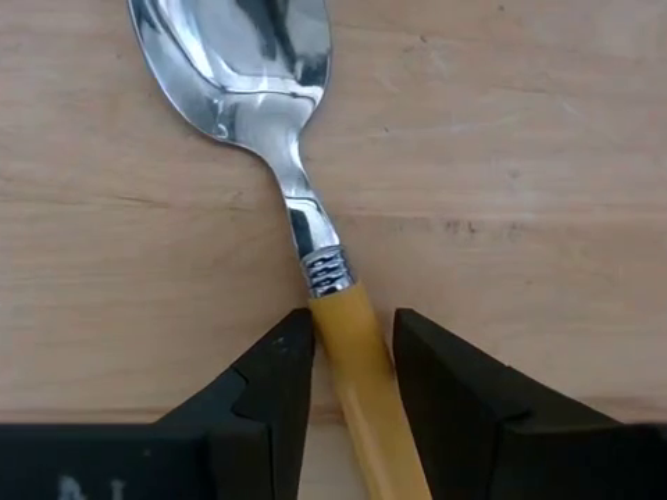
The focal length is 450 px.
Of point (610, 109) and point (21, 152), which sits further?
point (610, 109)

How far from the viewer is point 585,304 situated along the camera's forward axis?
0.118 metres

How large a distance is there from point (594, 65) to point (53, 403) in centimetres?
14.8

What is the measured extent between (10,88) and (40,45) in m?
0.011

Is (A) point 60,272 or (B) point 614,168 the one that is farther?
(B) point 614,168

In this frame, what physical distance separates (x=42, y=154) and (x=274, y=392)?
0.069m

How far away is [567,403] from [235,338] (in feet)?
0.212

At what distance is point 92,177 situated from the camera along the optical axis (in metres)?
0.090

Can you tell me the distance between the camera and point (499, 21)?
10.9 cm

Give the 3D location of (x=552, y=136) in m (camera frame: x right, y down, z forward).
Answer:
(0.053, -0.028, 0.113)

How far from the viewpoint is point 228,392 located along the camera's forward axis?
0.212 ft

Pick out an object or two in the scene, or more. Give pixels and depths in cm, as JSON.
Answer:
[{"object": "spoon", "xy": [273, 96], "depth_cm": 9.5}]

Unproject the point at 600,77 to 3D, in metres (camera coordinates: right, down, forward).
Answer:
(0.066, -0.043, 0.115)

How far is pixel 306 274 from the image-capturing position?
9.7cm

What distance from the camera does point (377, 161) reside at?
10.4cm

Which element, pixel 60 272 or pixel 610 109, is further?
pixel 610 109

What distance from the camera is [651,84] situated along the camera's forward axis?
119 millimetres

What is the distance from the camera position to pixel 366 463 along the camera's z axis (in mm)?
100
